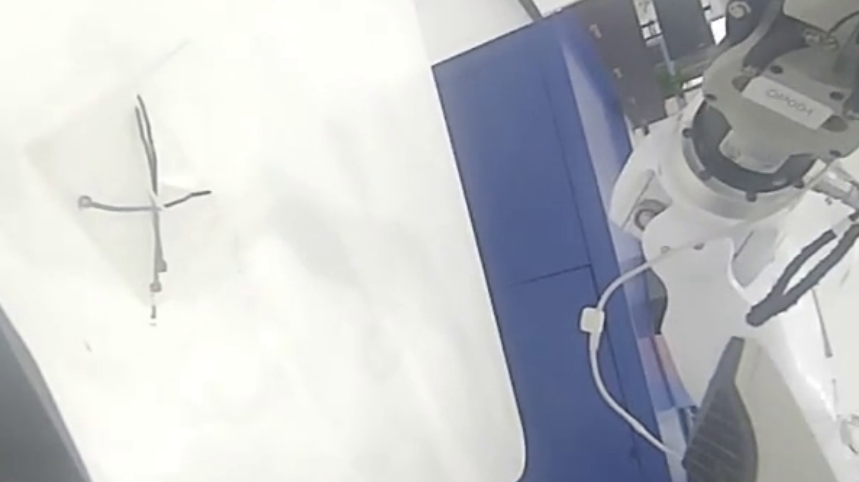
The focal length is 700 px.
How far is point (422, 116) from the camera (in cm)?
74.1
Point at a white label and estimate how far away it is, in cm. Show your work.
Location: (768, 91)
Edges: (749, 84), (825, 119)
Size in the image = √((825 - 749)² + (119 - 84)²) = 84 px
Real size ≈ 3.5 cm
Distance = focal length · real size / size in the image = 700 · 3.5 / 84 = 29.2 cm
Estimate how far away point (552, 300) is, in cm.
83.0
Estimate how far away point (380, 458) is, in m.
0.495
